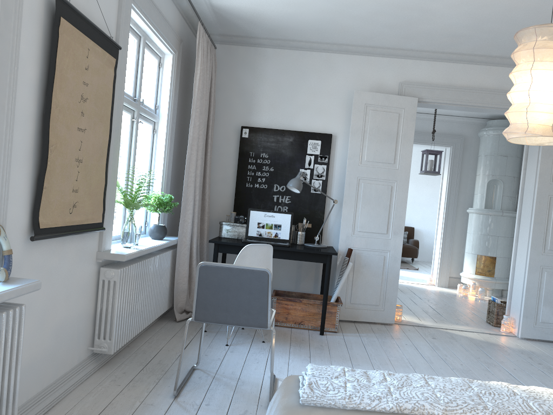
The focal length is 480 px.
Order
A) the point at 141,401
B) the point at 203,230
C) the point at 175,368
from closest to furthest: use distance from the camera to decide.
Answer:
the point at 141,401 → the point at 175,368 → the point at 203,230

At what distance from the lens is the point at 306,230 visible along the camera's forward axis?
498 cm

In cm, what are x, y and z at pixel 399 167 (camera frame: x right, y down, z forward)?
(126, -50, 488)

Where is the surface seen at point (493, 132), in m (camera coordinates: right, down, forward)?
(3.33, -1.29, 7.36)

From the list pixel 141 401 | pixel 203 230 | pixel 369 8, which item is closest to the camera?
pixel 141 401

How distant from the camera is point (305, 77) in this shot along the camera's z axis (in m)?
4.99

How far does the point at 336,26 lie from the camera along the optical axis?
14.5 feet

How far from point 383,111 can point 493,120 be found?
11.6 feet

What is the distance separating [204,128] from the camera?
4508 mm

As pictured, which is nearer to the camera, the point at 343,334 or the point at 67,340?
the point at 67,340

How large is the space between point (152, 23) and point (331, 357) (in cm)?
286

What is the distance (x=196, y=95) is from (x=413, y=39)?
7.02ft

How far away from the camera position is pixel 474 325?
17.4 feet

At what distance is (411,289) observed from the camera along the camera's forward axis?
291 inches

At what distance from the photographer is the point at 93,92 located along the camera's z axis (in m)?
2.63

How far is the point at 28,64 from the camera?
6.81 feet

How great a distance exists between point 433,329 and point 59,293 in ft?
12.3

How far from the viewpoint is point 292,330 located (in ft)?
14.4

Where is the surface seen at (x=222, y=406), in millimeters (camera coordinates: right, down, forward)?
(-304, 1063, 2683)

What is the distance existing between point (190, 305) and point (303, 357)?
1.35m

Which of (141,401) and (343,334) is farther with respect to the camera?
(343,334)

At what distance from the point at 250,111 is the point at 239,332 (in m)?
2.28

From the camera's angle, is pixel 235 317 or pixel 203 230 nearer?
pixel 235 317
